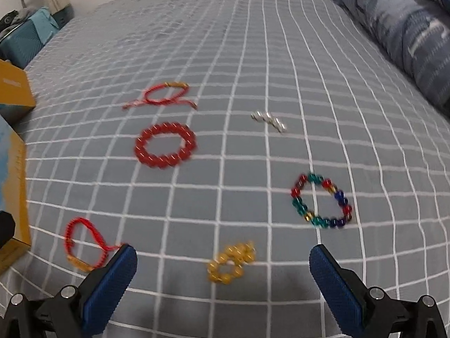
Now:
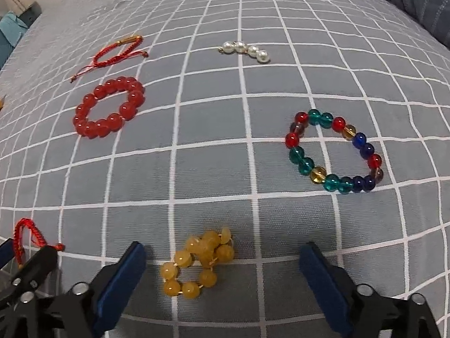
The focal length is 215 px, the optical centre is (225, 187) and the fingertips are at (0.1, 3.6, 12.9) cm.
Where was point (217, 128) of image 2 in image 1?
[249, 179]
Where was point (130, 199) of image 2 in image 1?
[187, 218]
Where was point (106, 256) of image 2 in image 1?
[165, 254]
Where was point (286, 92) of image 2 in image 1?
[295, 157]
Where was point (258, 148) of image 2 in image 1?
[274, 195]
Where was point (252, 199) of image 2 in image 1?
[268, 226]
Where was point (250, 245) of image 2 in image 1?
[264, 254]
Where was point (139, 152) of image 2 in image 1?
[194, 186]
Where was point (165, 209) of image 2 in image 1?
[212, 227]
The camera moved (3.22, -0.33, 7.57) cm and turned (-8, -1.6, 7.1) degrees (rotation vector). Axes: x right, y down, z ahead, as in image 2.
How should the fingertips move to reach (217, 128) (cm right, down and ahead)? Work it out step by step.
In image 1: (249, 179)
Lens distortion: small
Without the rotation = (249, 179) rotated by (8, 1.6, -7.1) degrees = (252, 145)
Parallax in x = 252 - 217 = 35 px
Pixels from centre = 252 - 225 = 27 px
Depth = (focal length × move right - pixels from centre × move ahead) / parallax = (215 × 3.22 - 27 × 7.57) / 35 = (692.3 - 204.39) / 35 = 487.91 / 35 = 13.9 cm
Right of the camera = (x - centre x) × depth / focal length = (217 - 225) × 13.9 / 215 = -0.5 cm
Down from the camera = (y - centre y) × depth / focal length = (128 - 187) × 13.9 / 215 = -3.8 cm
Offset = (right, down, depth) - fingertips = (-0.5, -3.8, 13.9) - (0.1, 3.6, 12.9) = (-0.6, -7.4, 1.0) cm
Between the fingers? no
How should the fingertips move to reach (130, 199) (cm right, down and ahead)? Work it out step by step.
In image 1: (187, 218)
Lens distortion: too large to triangulate
Estimated depth ≈ 12.8 cm
Right of the camera ≈ -6.1 cm
Down from the camera ≈ 0.8 cm
Offset = (right, down, depth) - fingertips = (-6.1, 0.8, 12.8) - (0.1, 3.6, 12.9) = (-6.2, -2.8, -0.1) cm
Between the fingers? no
